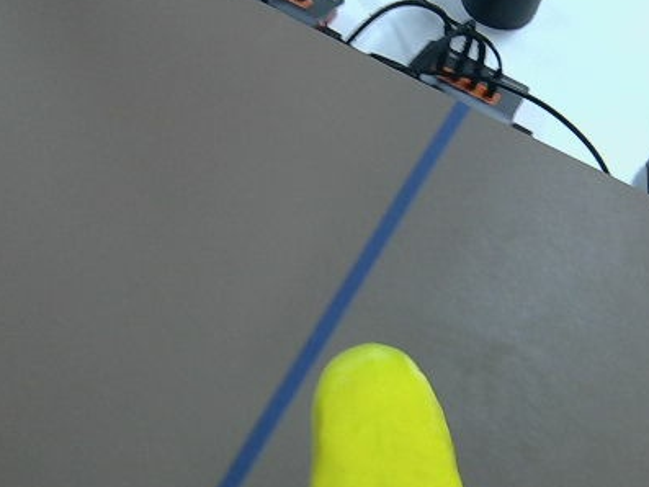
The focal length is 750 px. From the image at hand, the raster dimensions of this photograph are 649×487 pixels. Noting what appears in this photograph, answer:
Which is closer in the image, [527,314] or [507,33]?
[527,314]

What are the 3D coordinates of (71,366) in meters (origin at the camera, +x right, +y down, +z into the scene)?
(-0.138, 0.067, 0.412)

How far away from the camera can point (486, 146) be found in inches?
19.14

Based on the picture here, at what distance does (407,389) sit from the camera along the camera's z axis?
18.1 centimetres

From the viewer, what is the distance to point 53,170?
46.4 cm

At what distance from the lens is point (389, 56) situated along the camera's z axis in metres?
0.64

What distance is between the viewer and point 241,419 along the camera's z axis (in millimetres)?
403

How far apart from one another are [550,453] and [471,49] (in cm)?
34.9

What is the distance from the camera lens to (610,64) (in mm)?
647

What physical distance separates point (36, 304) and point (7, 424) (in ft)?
0.22

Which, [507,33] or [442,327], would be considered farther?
[507,33]

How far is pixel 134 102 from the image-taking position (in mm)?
488

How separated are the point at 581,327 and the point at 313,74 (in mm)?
235

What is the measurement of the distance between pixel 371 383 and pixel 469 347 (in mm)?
255

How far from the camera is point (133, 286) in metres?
0.43

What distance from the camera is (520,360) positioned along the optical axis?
0.42 m

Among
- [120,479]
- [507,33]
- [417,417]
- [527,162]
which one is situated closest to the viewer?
[417,417]

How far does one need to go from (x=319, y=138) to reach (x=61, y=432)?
9.12 inches

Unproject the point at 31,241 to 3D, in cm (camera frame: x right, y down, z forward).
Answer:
(-17.1, -0.1, 44.3)

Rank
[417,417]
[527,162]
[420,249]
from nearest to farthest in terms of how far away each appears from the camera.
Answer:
1. [417,417]
2. [420,249]
3. [527,162]

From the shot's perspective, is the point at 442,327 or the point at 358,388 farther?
the point at 442,327

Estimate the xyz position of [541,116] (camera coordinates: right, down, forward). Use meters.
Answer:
(0.176, -0.103, 0.612)

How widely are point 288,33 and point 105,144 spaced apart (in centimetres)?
14.6
